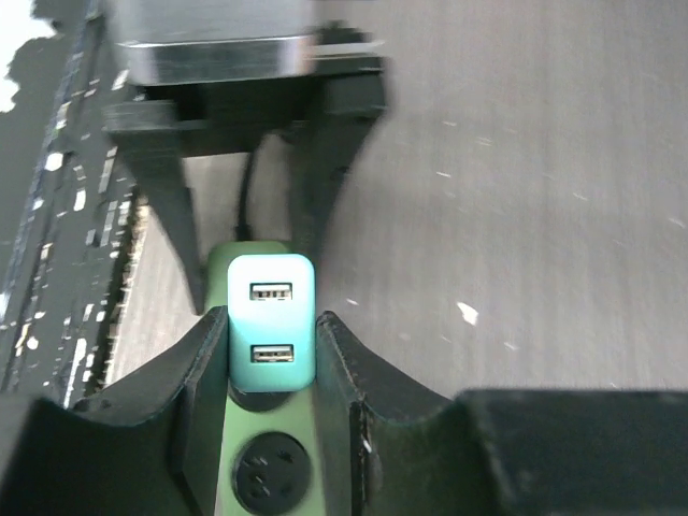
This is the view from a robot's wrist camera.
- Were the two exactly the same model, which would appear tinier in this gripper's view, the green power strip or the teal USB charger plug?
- the green power strip
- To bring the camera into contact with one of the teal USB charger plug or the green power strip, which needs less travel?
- the teal USB charger plug
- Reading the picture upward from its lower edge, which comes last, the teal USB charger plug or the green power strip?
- the teal USB charger plug
